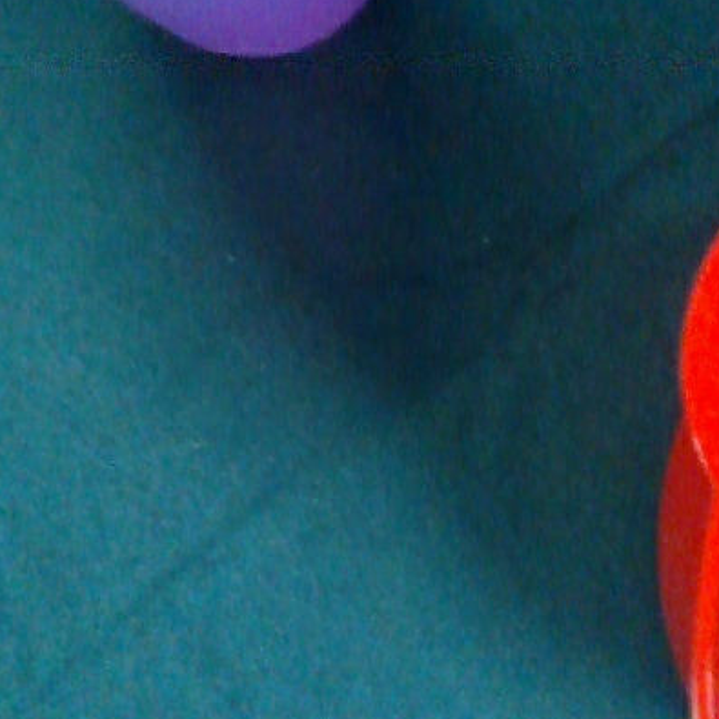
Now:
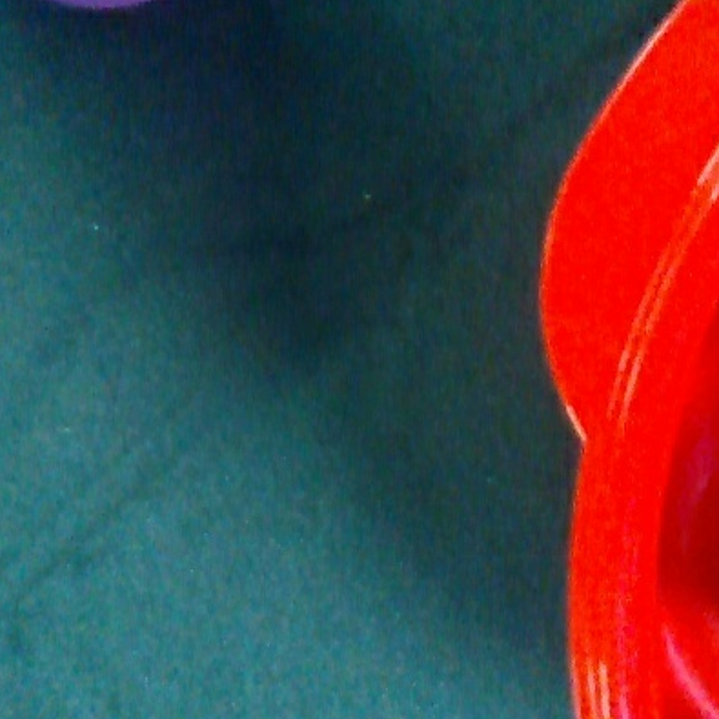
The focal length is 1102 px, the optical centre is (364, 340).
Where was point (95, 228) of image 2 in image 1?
[230, 258]
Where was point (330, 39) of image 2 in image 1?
[456, 90]
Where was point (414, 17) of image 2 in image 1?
[536, 73]
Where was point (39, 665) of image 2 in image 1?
[163, 661]
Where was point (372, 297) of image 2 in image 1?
[485, 333]
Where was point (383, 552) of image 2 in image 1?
[486, 571]
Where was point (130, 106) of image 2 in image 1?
[267, 146]
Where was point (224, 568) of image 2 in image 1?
[338, 579]
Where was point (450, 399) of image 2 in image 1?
[554, 431]
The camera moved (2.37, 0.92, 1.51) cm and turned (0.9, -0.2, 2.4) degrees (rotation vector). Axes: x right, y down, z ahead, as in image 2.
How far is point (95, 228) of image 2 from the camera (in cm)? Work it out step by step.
In image 1: (230, 258)
Lens distortion: small
With the camera's turn undone = (230, 258) rotated by (-0.9, 0.2, -2.4) degrees = (231, 281)
Disparity in x = 231 − 95 = 136 px
Pixels from centre = 231 − 364 = -133 px
Depth = (focal length × move right − pixels from centre × move ahead) / disparity = (1102 × 2.37 − (-133) × 1.51) / 136 = (2611.74 − (-200.83)) / 136 = 2812.57 / 136 = 20.7 cm
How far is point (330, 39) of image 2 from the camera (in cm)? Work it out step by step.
In image 1: (456, 90)
Lens distortion: small
With the camera's turn undone = (456, 90) rotated by (-0.9, 0.2, -2.4) degrees = (449, 104)
Disparity in x = 449 − 330 = 119 px
Pixels from centre = 449 − 364 = 85 px
Depth = (focal length × move right − pixels from centre × move ahead) / disparity = (1102 × 2.37 − 85 × 1.51) / 119 = (2611.74 − 128.35) / 119 = 2483.39 / 119 = 20.9 cm
